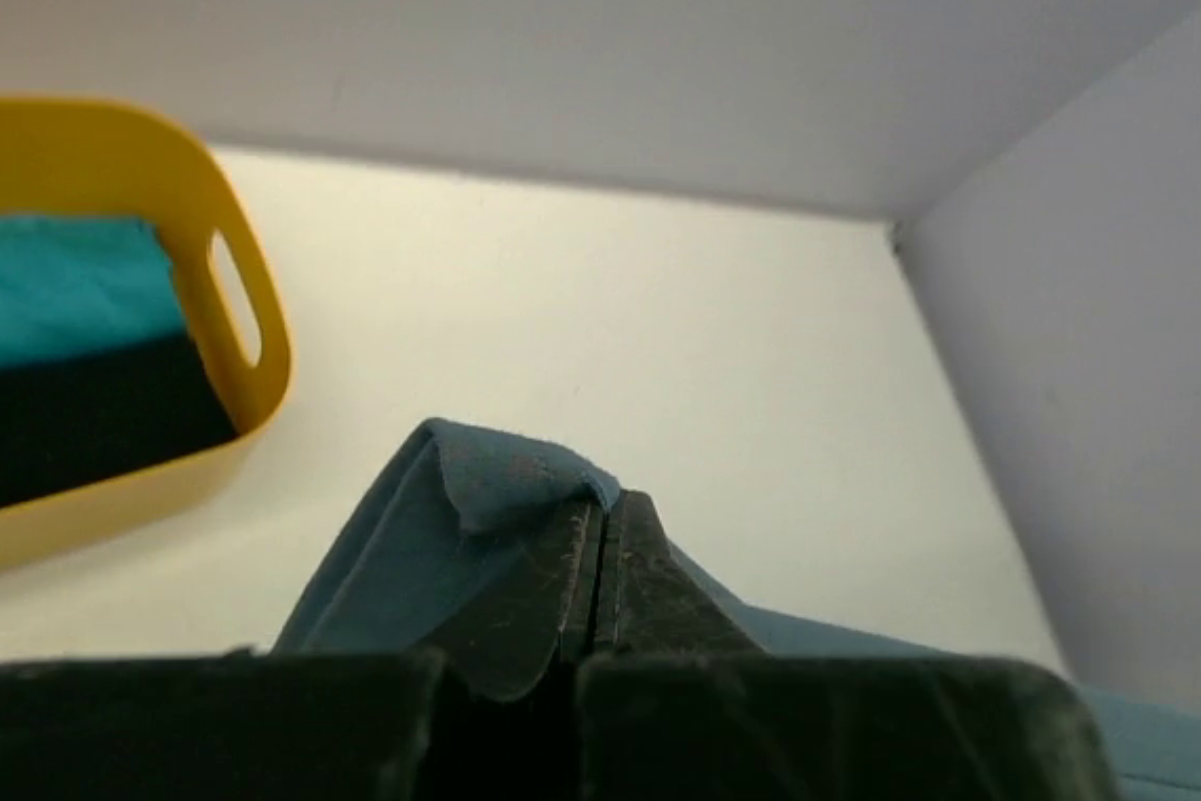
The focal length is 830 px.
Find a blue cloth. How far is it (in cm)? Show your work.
Pixel: (57, 289)
Endpoints: (65, 218), (74, 357)
Apparent size = sqrt((74 - 65)^2 + (357 - 218)^2) = 139 px
Real size ≈ 8.2 cm
Depth = focal length * real size / apparent size = 830 * 8.2 / 139 = 49.0 cm
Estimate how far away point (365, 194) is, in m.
0.661
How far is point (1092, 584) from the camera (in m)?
0.822
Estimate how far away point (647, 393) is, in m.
0.721
